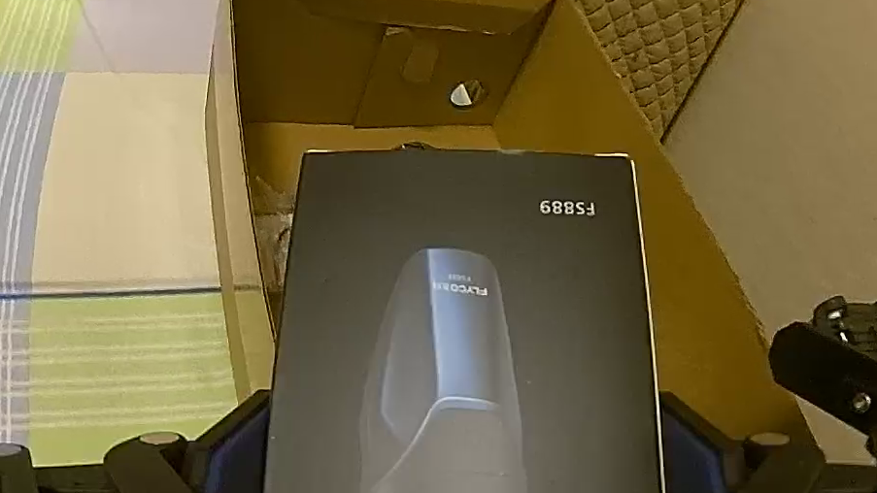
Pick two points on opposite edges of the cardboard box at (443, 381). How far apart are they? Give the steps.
True size ≈ 7.5 cm
Opposite edges: (274, 381), (655, 383)
Size in pixels = √((655 − 274)² + (383 − 381)²) = 381 px
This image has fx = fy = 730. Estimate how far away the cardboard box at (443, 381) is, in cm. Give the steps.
Distance = focal length × true size ÷ size in pixels = 730 × 7.5 ÷ 381 = 14.4 cm
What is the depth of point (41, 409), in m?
0.304
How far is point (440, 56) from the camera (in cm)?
46.1
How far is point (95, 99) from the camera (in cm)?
42.8
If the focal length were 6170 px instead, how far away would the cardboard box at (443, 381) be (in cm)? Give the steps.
Distance = focal length × true size ÷ size in pixels = 6170 × 7.5 ÷ 381 = 121.5 cm
